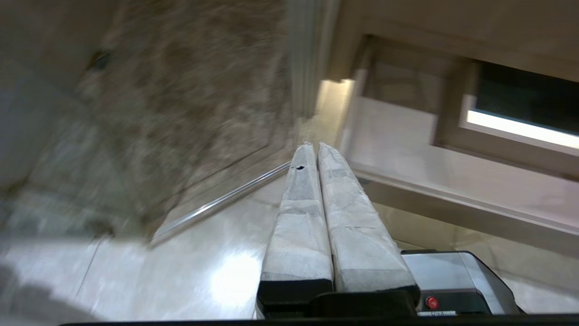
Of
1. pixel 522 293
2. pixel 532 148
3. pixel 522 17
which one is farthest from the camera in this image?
pixel 522 293

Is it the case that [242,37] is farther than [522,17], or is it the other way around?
[242,37]

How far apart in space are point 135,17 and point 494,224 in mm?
1318

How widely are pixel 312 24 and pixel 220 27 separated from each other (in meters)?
0.665

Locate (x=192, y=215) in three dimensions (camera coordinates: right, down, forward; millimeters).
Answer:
(-307, 147, 928)

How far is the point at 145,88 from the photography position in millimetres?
1037

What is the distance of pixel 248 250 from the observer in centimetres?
93.0

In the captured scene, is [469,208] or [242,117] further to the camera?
[242,117]

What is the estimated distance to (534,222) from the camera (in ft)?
1.763

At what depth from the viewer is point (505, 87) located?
0.855 meters

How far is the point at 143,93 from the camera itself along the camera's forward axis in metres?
1.033

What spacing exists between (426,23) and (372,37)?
0.129m

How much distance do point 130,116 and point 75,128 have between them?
17.9cm

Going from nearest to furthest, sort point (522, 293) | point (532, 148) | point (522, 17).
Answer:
point (522, 17)
point (532, 148)
point (522, 293)

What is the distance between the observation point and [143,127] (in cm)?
100.1

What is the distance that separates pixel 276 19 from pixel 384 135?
65.4 cm

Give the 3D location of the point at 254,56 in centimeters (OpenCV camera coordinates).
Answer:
(-13.0, -40.7, 106.9)

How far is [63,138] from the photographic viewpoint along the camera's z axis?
3.213ft

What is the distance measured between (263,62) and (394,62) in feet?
1.552

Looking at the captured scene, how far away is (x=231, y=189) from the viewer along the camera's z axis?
944 mm

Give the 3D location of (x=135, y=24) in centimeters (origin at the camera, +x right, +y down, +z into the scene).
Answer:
(-58.6, -54.2, 110.6)

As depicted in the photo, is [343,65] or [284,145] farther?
[284,145]

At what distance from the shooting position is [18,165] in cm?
91.6
